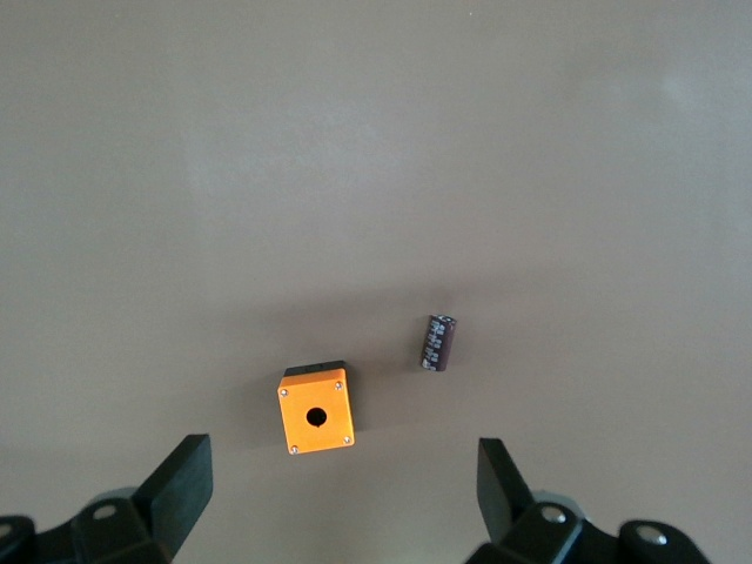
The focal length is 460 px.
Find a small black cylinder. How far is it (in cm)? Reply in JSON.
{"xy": [440, 335], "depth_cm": 52.2}
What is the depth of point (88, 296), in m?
0.511
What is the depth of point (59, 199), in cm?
49.2
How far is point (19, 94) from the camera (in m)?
0.473
